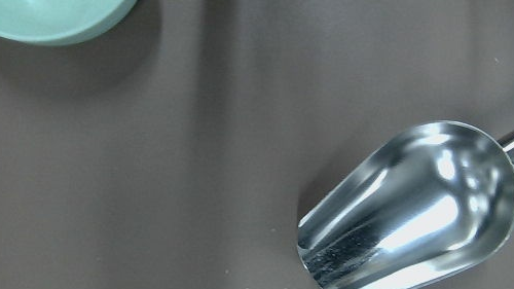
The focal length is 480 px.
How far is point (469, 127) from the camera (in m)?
0.30
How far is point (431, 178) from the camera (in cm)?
31.9
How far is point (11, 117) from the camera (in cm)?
33.9
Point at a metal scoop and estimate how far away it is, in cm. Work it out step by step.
Position in the image: (429, 207)
Edges: (438, 122), (491, 254)
Span in pixels = √((491 − 438)² + (254 − 122)²) = 142 px
True span ≈ 9.0 cm
Depth = focal length × true span / span in pixels = 480 × 9.0 / 142 = 30.4 cm
